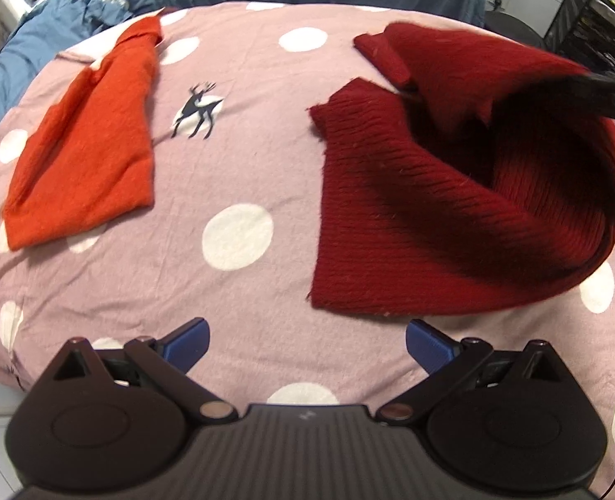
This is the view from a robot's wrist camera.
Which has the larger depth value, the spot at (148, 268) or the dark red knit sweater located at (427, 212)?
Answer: the spot at (148, 268)
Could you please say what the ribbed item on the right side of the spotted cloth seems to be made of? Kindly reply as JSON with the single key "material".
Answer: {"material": "knitted fabric"}
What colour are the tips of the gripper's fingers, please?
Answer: Dark blue
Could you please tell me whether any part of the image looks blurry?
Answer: Yes, the upper right area looks blurry, while most of the rest is fairly sharp.
